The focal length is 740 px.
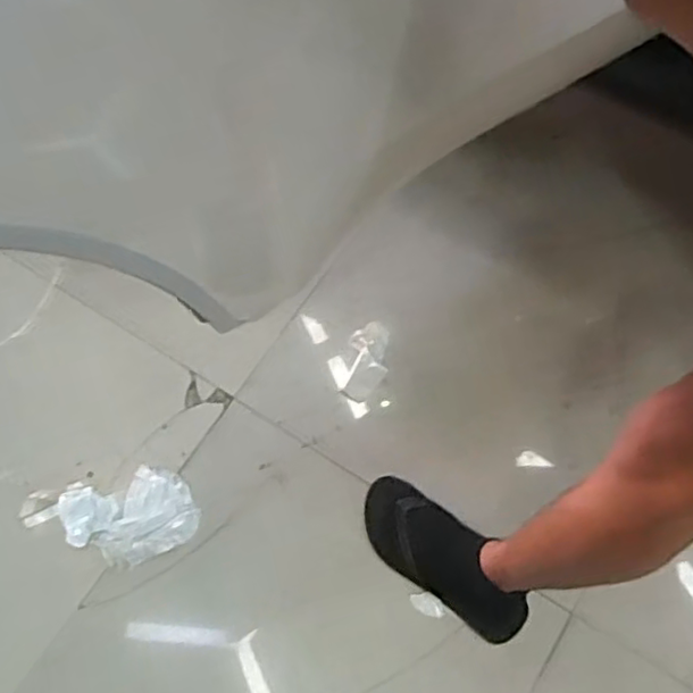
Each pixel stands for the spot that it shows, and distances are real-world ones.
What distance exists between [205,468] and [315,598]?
0.866 feet

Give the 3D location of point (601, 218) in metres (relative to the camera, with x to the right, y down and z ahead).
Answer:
(0.446, -0.223, 1.318)

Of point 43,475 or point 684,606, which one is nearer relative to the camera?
point 684,606

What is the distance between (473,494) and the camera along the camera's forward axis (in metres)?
1.141

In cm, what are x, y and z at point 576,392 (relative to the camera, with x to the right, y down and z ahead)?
(37.5, 7.5, 122.0)

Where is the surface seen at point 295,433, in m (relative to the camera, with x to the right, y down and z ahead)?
(-0.082, 0.140, 1.196)

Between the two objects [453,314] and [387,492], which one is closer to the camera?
[387,492]

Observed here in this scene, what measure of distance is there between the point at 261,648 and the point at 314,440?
1.054 ft

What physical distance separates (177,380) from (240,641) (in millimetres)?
445

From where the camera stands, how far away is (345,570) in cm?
113.4

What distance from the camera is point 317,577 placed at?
113.4 cm

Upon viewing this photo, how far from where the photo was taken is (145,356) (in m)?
1.310

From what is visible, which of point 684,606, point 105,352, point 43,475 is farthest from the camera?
point 105,352

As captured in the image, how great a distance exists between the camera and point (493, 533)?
1098mm

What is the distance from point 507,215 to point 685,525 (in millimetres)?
781

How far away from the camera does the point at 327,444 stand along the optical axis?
46.66 inches

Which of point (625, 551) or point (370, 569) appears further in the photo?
point (370, 569)

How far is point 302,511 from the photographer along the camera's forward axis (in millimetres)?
1162

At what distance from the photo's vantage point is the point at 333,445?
46.58 inches

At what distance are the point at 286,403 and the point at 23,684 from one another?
1.834 ft

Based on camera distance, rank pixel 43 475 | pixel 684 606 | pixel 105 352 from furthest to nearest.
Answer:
pixel 105 352 → pixel 43 475 → pixel 684 606

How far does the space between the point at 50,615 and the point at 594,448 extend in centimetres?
86.8

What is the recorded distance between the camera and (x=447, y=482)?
45.38 inches
